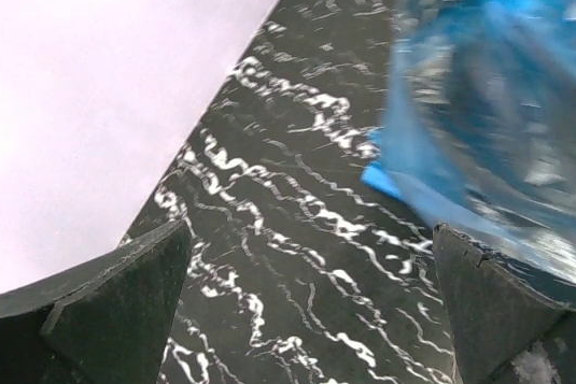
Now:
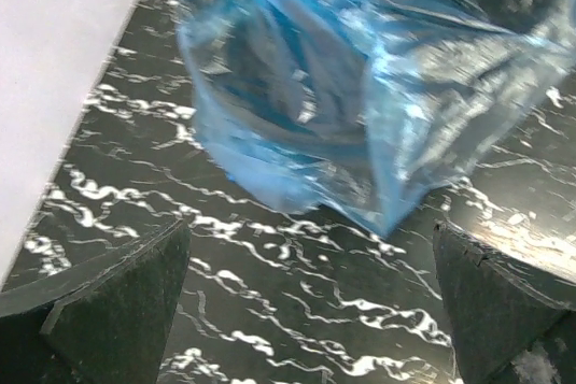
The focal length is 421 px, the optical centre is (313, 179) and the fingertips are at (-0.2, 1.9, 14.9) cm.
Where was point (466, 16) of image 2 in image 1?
out of view
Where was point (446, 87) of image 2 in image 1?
out of view
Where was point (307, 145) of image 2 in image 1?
[532, 209]
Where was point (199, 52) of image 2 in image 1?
[415, 75]
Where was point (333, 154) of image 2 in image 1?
[561, 225]
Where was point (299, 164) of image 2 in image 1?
[515, 225]
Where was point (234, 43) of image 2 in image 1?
[455, 73]
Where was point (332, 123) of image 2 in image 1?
[575, 194]
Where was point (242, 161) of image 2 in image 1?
[432, 198]
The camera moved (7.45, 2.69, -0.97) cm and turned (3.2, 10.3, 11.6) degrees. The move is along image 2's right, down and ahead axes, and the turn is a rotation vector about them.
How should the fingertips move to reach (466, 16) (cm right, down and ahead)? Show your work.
Same point in image 1: out of view, so can't triangulate
Depth by eye: about 21.1 cm
Right of the camera = (x - centre x) * depth / focal length = (466 - 313) * 21.1 / 421 = 7.7 cm
Down from the camera = (y - centre y) * depth / focal length = (16 - 179) * 21.1 / 421 = -8.2 cm
From the fingertips = (right, down, depth) - fingertips = (7.7, -8.2, 21.1) - (-0.2, 1.9, 14.9) = (7.9, -10.1, 6.2) cm
Is that point where the fingertips would close? no
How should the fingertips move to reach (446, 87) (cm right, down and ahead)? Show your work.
Same point in image 1: out of view, so can't triangulate
Depth by eye: about 19.8 cm
Right of the camera = (x - centre x) * depth / focal length = (446 - 313) * 19.8 / 421 = 6.3 cm
Down from the camera = (y - centre y) * depth / focal length = (87 - 179) * 19.8 / 421 = -4.3 cm
From the fingertips = (right, down, depth) - fingertips = (6.3, -4.3, 19.8) - (-0.2, 1.9, 14.9) = (6.5, -6.2, 4.9) cm
Is that point where the fingertips would close? no
